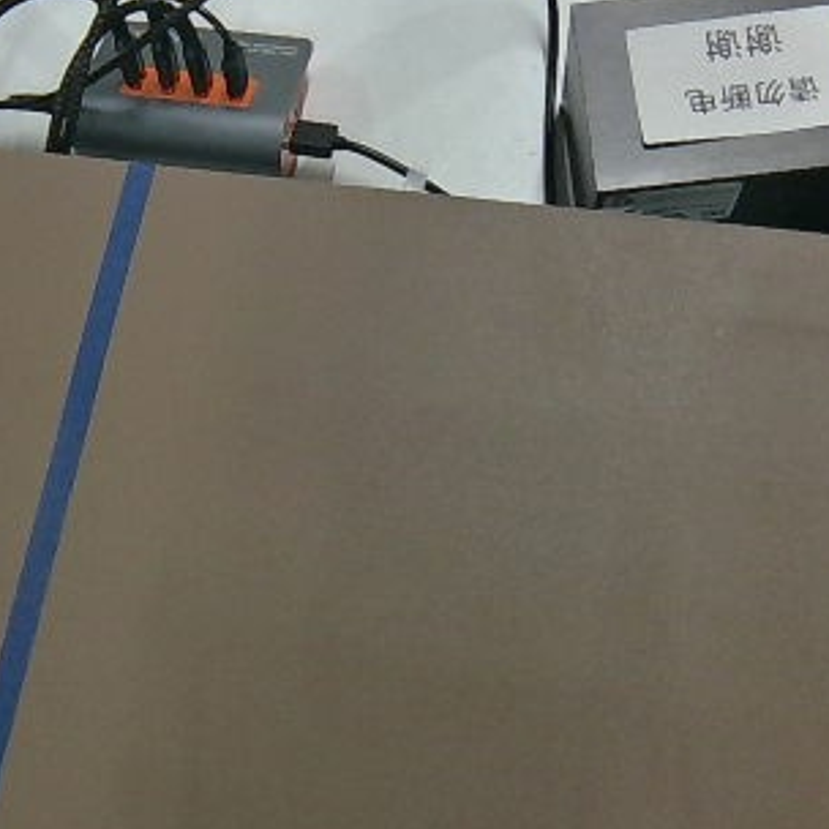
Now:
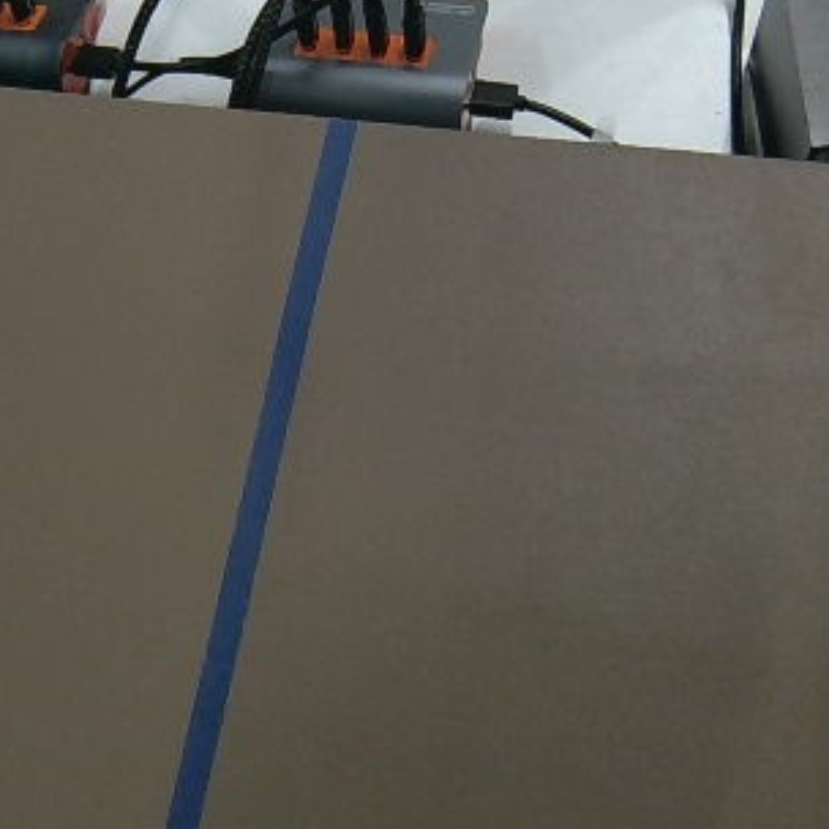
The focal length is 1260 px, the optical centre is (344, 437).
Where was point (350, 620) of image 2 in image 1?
[133, 653]
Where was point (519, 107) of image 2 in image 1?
[338, 147]
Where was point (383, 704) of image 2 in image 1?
[162, 736]
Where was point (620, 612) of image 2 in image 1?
[390, 643]
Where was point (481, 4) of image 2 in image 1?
[305, 45]
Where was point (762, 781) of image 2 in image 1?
[517, 805]
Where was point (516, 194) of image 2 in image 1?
[305, 238]
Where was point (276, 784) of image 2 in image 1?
[57, 814]
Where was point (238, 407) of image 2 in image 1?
[32, 445]
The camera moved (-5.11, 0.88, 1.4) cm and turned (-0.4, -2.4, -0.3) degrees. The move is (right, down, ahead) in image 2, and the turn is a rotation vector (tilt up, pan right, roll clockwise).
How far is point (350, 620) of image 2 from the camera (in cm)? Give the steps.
Match in image 1: (133, 653)
Lens distortion: small
Without the rotation = (133, 653) rotated by (0.4, 2.4, 0.3) degrees = (186, 642)
Shift in x = 186 - 350 = -164 px
Pixels from centre = 186 - 344 = -158 px
Depth = (focal length * move right - pixels from centre * move ahead) / shift = (1260 * (-5.11) - (-158) * 1.4) / (-164) = (-6438.6 - (-221.2)) / (-164) = -6217.4 / (-164) = 37.9 cm
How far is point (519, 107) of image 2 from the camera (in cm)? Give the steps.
Match in image 1: (338, 147)
Lens distortion: small
Without the rotation = (338, 147) rotated by (0.4, 2.4, 0.3) degrees = (392, 138)
Shift in x = 392 - 519 = -127 px
Pixels from centre = 392 - 344 = 48 px
Depth = (focal length * move right - pixels from centre * move ahead) / shift = (1260 * (-5.11) - 48 * 1.4) / (-127) = (-6438.6 - 67.2) / (-127) = -6505.8 / (-127) = 51.2 cm
